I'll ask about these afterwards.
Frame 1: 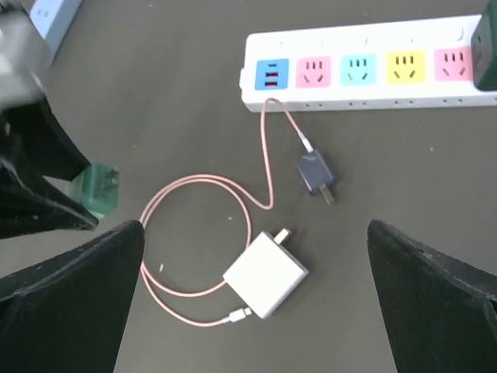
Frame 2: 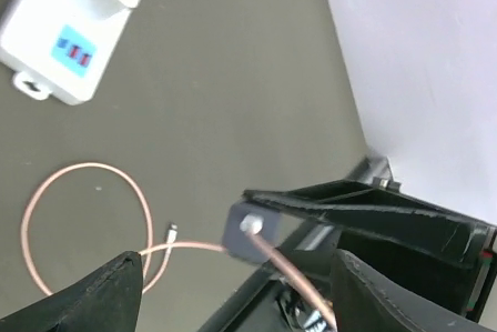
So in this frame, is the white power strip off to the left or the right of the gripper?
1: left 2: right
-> 1
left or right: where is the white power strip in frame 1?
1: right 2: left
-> 1
